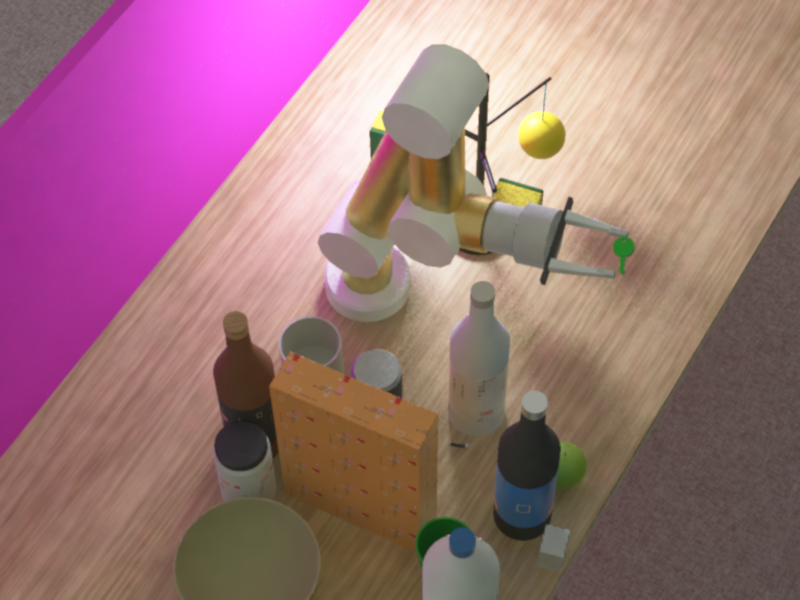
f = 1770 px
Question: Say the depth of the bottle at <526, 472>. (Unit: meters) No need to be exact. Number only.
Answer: 2.1

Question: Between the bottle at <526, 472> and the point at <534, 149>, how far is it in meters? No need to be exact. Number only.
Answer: 0.5

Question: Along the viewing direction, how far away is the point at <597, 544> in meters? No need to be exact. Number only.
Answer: 3.0

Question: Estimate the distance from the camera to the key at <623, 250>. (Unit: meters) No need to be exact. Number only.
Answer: 2.1

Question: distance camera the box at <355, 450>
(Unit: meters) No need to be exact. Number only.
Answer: 2.1

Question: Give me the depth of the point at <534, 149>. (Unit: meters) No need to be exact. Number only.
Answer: 2.5

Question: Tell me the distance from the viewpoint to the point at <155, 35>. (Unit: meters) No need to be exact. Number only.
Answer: 2.2

